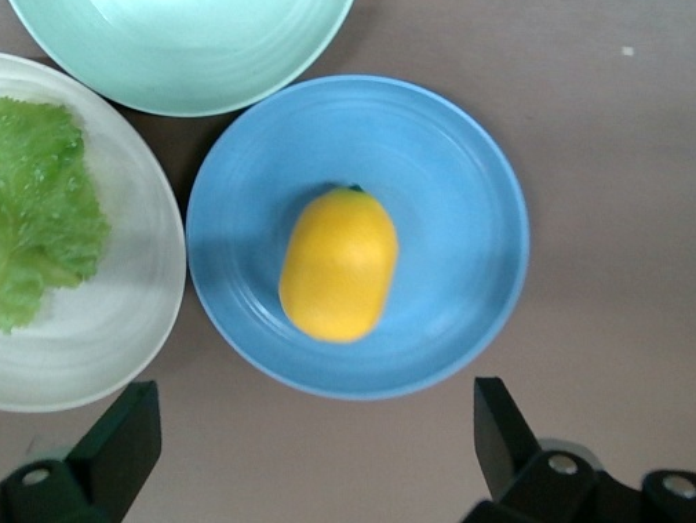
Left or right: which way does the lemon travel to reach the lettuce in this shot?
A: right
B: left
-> B
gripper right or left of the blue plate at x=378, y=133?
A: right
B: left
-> B
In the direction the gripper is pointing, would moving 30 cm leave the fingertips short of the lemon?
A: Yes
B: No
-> B
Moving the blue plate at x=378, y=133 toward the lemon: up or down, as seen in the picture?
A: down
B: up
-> A
